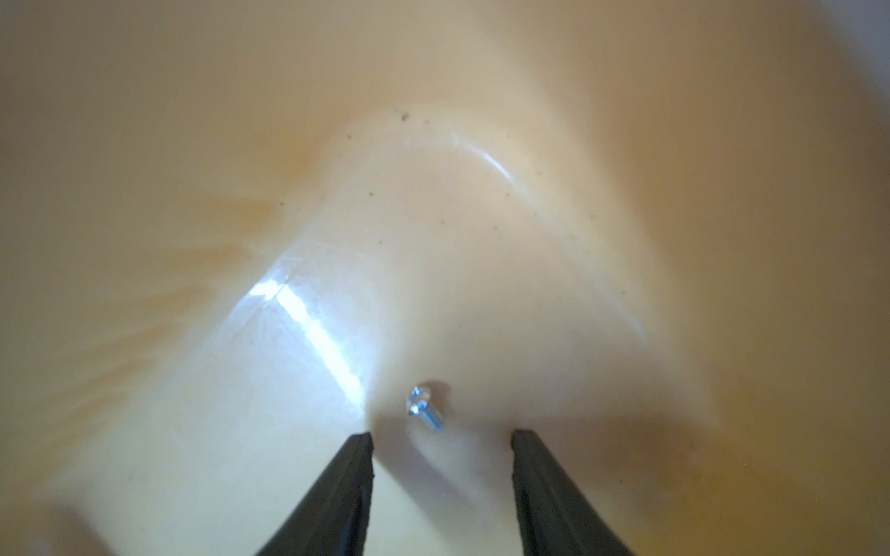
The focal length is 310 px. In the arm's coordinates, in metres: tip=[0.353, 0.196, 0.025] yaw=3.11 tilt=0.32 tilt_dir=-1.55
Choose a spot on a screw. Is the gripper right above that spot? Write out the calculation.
Screw: at (418, 406)
Where the gripper would land: (442, 429)
Error right in the picture: about -0.007 m
Error up in the picture: about 0.010 m
Picture right, in the arm's axes = (cos(yaw), sin(yaw)) = (cos(3.11), sin(3.11)) = (-1.000, 0.032)
Picture up, in the arm's axes = (-sin(yaw), cos(yaw)) = (-0.032, -1.000)
Move = error right * picture right + error up * picture up = -0.007 * (-1.000, 0.032) + 0.010 * (-0.032, -1.000) = (0.007, -0.010) m
Target = tip + move = (0.353, 0.196) + (0.007, -0.010) = (0.360, 0.186) m
Distance to move = sqrt(0.007^2 + (-0.010)^2) = 0.012 m
Lined up (within 0.02 m)? 0.012 < 0.02, so yes
